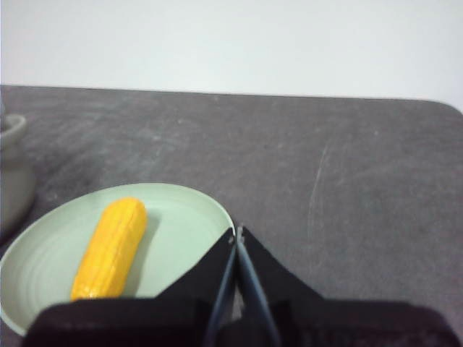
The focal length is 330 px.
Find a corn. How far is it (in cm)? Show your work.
Position in the image: (111, 249)
Endpoints: (89, 243), (133, 260)
Size in pixels = √((133 − 89)² + (260 − 243)²) = 47 px
Actual size ≈ 4.0 cm
Depth = focal length × actual size ÷ size in pixels = 330 × 4.0 ÷ 47 = 28.1 cm
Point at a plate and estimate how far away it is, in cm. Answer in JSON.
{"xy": [187, 217], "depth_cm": 35.7}
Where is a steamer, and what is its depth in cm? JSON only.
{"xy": [14, 170], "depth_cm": 31.3}
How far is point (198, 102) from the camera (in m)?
0.736
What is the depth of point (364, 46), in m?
0.696
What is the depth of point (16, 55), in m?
0.823
